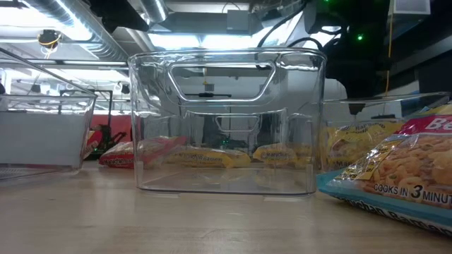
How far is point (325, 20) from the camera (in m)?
0.372
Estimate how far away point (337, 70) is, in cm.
36.1
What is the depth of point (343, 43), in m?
0.405
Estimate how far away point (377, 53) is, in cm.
38.5
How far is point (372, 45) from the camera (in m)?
0.379
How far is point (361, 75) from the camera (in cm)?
34.0
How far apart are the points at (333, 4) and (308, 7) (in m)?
0.043
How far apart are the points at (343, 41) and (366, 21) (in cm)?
4.3
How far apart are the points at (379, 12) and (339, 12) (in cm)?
6.4
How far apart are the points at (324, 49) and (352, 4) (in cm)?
7.8
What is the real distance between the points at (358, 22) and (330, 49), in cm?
5.7
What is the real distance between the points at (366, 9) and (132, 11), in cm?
40.3
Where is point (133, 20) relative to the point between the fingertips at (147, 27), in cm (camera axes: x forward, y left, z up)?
-1.7, 1.9, 0.7
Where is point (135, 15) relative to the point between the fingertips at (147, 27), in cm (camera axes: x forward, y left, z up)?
-1.6, 1.6, 1.7
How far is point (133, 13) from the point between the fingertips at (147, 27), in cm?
3.3
